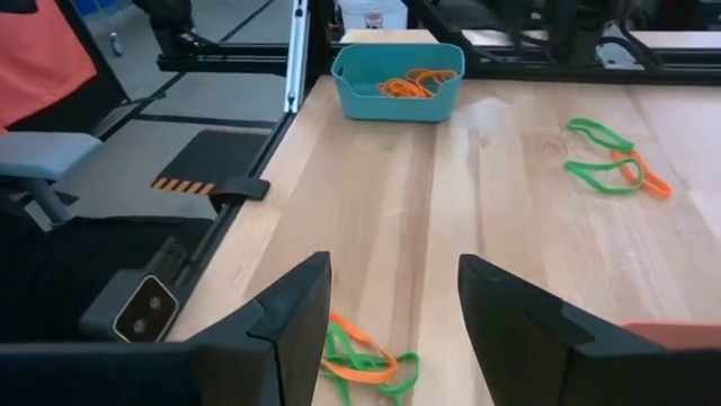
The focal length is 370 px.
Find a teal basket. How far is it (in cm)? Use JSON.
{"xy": [368, 62], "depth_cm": 49.2}
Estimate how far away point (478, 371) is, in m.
0.24
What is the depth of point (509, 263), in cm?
29.6
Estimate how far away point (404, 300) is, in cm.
27.9
